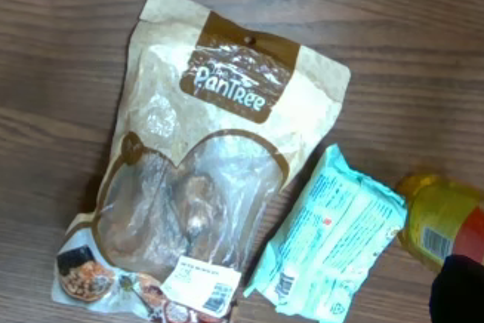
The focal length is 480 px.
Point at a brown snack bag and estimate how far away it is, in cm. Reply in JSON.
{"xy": [233, 94], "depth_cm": 33.7}
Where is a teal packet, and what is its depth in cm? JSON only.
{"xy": [341, 227], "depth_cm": 33.9}
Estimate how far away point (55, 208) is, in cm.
35.1
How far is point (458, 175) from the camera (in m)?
0.372
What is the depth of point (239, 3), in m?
0.347
